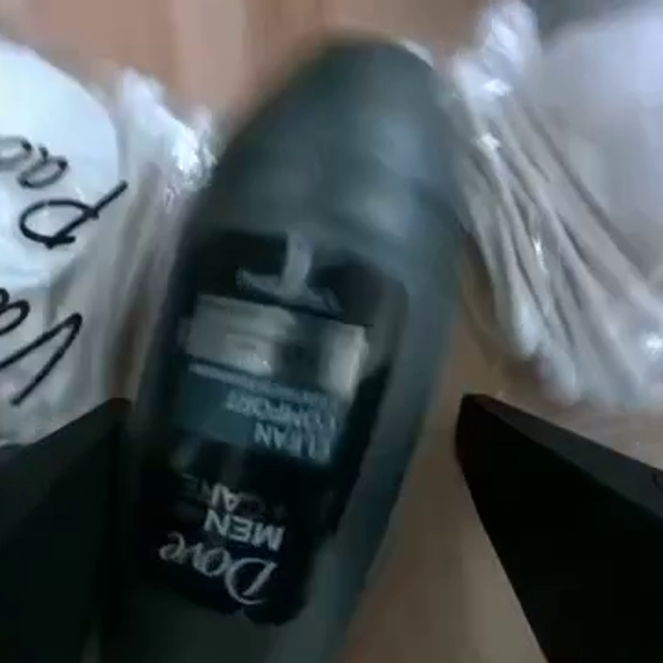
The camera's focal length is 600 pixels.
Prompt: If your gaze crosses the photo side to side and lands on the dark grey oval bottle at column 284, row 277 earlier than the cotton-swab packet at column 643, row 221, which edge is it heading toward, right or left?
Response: right

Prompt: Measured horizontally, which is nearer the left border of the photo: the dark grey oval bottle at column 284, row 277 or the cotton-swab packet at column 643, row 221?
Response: the dark grey oval bottle

